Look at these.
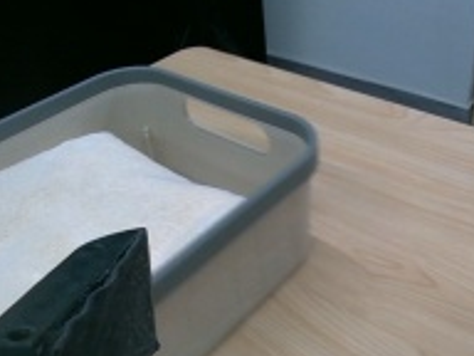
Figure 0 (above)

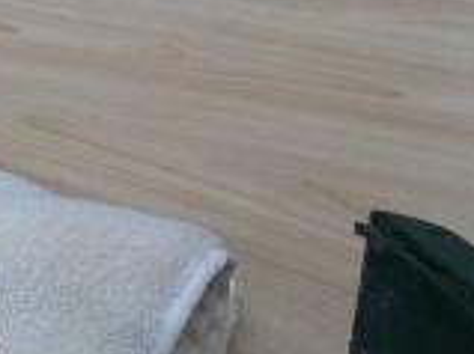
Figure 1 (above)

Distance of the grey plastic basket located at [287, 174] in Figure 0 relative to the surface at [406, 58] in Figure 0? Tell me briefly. Straight line: 1277 millimeters.
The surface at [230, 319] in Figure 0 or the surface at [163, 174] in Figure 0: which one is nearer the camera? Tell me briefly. The surface at [230, 319] in Figure 0 is closer.
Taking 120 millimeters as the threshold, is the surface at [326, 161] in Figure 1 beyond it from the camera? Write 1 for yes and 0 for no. 1
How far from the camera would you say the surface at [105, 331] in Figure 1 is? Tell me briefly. About 145 millimeters.
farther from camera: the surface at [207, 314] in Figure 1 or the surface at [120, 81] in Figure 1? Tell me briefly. The surface at [120, 81] in Figure 1 sits farther back.
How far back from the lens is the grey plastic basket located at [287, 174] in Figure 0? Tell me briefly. I'd estimate 283 millimeters.
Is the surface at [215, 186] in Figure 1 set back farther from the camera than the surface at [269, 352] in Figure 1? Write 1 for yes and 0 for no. 1
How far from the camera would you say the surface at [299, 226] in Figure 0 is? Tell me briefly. I'd estimate 320 millimeters.
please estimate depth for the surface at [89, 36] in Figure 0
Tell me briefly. About 1255 millimeters.
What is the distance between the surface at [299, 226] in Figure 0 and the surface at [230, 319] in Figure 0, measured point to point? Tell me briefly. About 69 millimeters, straight-line.
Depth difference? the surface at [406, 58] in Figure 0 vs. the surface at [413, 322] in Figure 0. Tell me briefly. 1144 millimeters farther.
